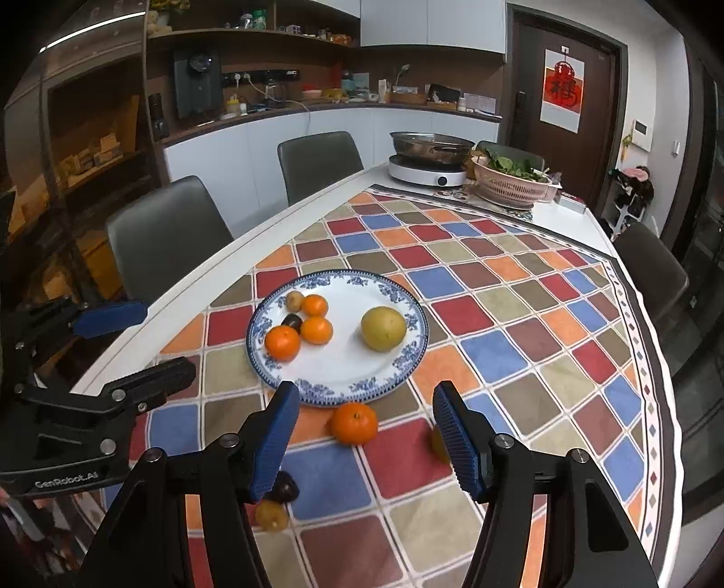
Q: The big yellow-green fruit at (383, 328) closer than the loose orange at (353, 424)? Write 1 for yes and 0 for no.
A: 0
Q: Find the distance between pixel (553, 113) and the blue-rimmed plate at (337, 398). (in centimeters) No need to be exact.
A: 243 centimeters
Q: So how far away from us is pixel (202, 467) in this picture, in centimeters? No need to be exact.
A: 6 centimeters
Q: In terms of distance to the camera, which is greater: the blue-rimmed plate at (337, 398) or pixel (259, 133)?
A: pixel (259, 133)
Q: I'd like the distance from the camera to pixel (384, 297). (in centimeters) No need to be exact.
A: 37 centimeters
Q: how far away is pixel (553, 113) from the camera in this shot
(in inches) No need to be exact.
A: 54 inches
